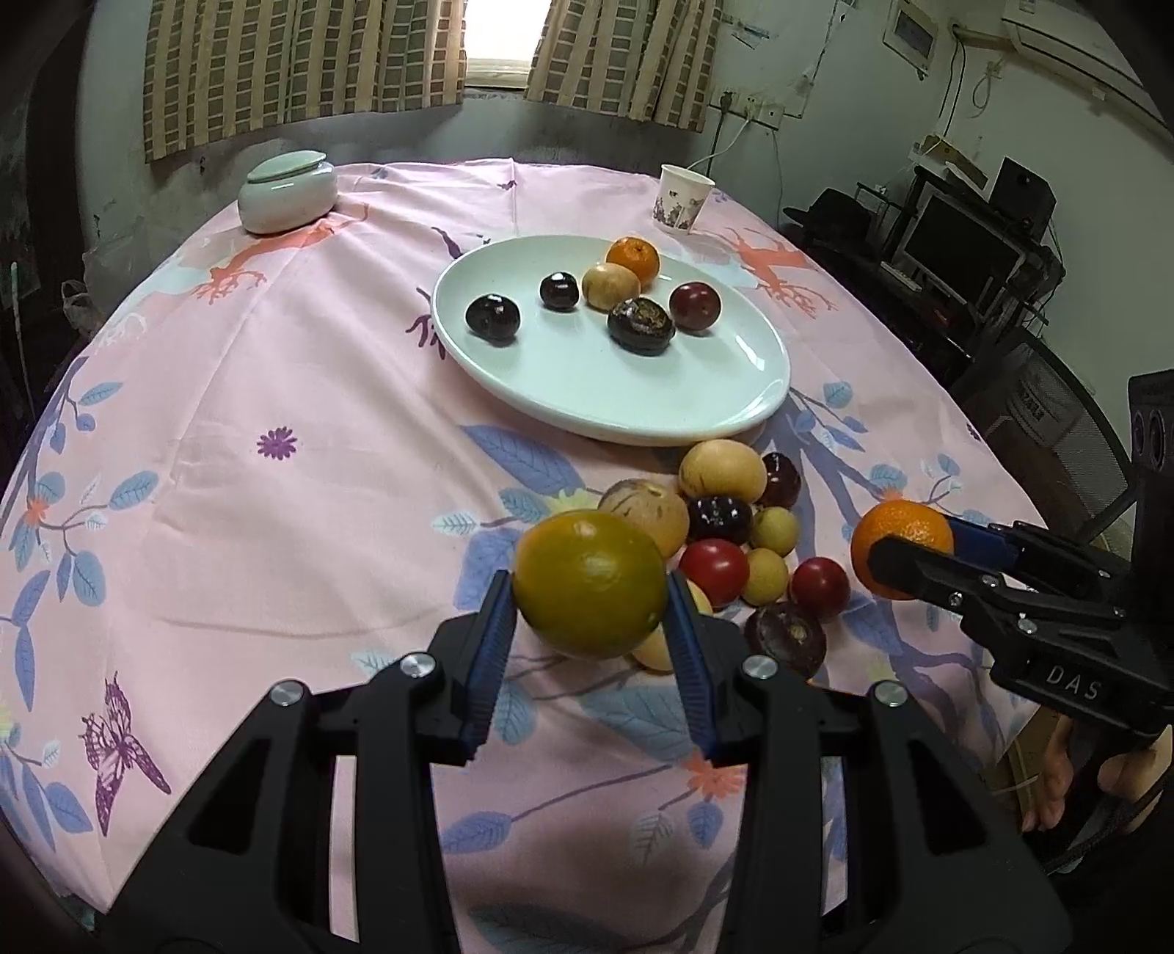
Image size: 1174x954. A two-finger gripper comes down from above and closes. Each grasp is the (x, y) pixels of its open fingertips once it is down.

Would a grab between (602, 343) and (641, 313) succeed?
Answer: Yes

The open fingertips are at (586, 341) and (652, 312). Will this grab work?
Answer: Yes

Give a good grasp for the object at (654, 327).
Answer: [[592, 321], [684, 349]]

